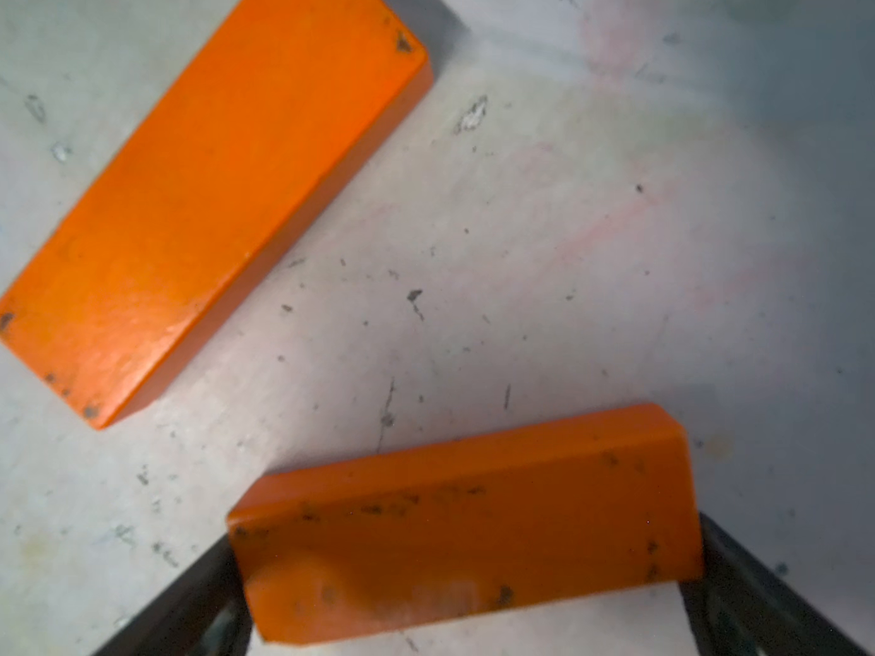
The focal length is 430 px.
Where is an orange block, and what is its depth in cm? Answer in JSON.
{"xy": [374, 515], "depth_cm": 7.8}
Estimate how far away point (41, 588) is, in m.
0.101
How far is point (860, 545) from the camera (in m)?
0.097
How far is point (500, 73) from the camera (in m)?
0.087
